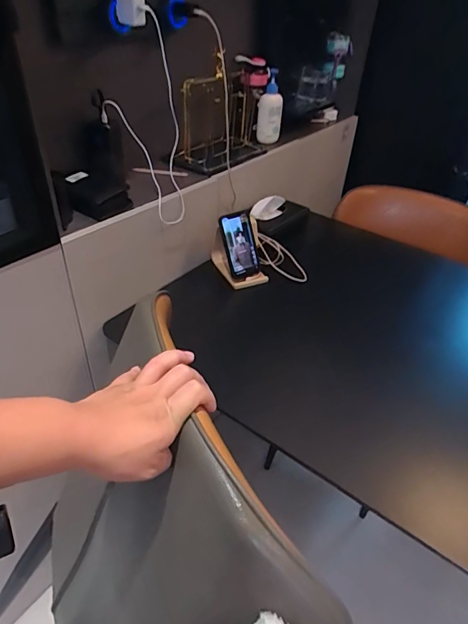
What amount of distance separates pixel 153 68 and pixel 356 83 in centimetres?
83.3

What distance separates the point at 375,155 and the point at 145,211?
106.4 cm

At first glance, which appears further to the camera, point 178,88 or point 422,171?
point 422,171

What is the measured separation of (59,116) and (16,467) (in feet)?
2.363

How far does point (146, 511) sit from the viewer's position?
1.363ft

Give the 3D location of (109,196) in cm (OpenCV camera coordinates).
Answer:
(-23.0, -21.4, 77.9)

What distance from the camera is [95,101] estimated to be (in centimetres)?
76.6

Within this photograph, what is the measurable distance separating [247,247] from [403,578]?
103.3 centimetres

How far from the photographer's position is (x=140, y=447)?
32.8 cm

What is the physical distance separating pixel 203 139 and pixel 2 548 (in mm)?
996

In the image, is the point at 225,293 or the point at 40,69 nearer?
the point at 40,69

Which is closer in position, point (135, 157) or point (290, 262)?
point (135, 157)

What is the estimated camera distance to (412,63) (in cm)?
129.0

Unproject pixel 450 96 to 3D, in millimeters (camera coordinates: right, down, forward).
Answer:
(682, -680, 1327)

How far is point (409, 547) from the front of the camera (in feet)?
4.028

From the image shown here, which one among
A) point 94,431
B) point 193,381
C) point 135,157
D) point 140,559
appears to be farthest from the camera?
point 135,157

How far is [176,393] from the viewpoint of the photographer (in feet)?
1.219

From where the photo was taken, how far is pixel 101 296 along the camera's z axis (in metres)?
0.857

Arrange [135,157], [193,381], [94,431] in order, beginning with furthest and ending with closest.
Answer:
[135,157]
[193,381]
[94,431]

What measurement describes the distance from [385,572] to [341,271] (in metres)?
0.893

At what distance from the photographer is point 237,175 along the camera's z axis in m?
1.056

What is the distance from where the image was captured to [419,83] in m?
1.326

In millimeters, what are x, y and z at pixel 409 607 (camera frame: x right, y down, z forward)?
(479, 807, 1152)
